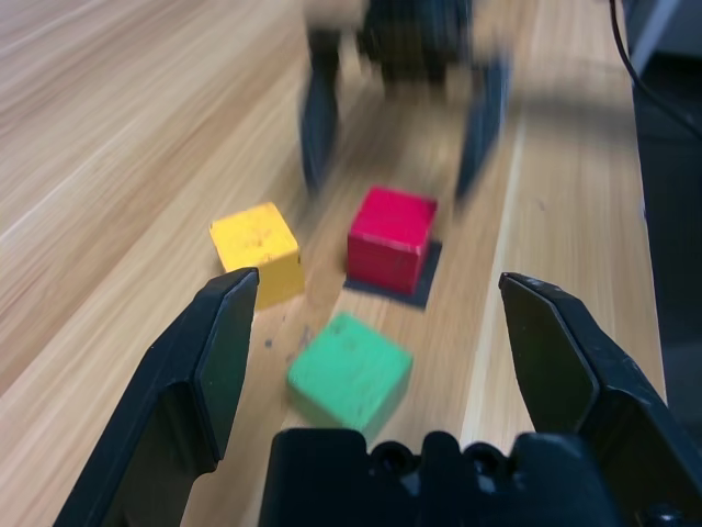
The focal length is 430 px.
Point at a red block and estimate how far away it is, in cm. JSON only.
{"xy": [388, 235], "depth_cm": 22.6}
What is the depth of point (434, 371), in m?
0.220
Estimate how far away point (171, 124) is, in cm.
36.1
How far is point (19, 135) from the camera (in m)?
0.352
